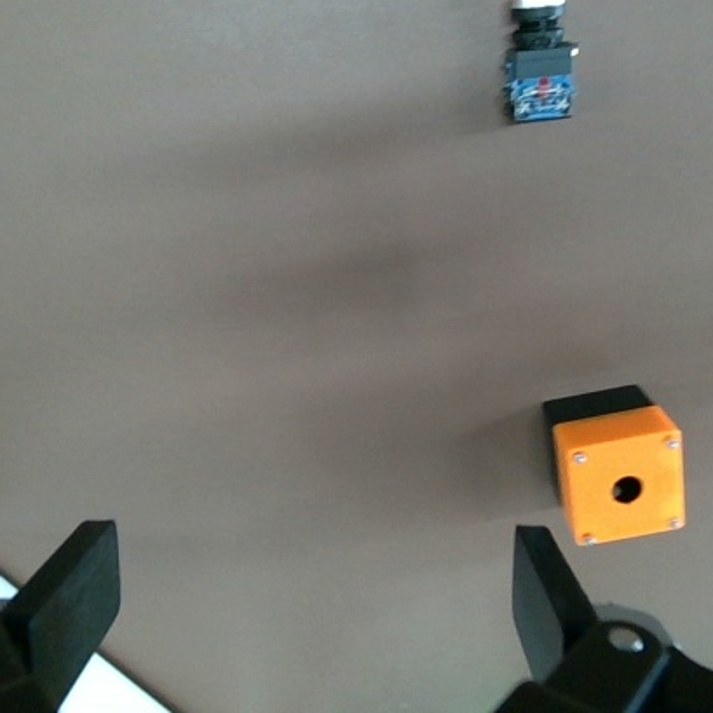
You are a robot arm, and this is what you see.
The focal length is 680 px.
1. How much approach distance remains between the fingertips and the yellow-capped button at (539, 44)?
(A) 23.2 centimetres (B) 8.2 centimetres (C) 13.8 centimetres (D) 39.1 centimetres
A
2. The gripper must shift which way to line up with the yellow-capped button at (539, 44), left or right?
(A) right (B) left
A
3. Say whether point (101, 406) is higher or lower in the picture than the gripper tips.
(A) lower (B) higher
B
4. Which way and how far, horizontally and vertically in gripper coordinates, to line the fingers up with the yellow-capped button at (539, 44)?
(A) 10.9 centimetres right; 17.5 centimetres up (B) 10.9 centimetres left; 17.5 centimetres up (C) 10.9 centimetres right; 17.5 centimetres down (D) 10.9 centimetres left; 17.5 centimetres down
A
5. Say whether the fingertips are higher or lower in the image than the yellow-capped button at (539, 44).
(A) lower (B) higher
A
